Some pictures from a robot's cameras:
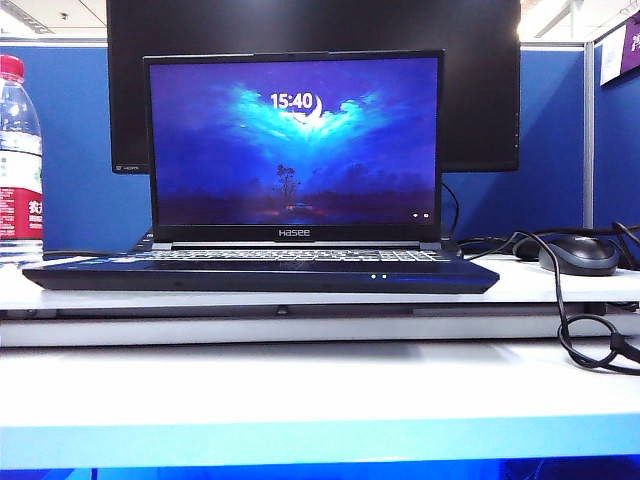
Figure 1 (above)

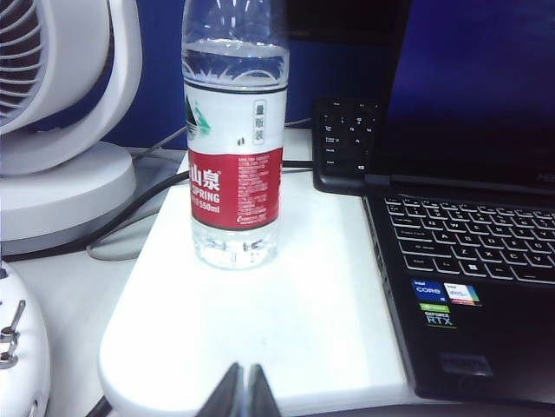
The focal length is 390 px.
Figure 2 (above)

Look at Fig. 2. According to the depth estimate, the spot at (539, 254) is 27.8 cm from the camera.
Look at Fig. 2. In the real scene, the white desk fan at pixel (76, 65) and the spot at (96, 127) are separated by 7.4 cm, point to point.
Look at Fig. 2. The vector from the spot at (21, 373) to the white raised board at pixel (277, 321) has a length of 13.8 cm.
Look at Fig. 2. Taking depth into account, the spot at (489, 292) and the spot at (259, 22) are 20.6 cm apart.
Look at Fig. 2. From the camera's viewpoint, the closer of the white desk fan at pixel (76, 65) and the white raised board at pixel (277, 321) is the white raised board.
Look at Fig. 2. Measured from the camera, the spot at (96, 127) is 39.5 cm away.
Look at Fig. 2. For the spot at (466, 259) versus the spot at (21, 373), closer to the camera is the spot at (21, 373).
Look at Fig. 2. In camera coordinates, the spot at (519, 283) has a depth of 24.9 cm.
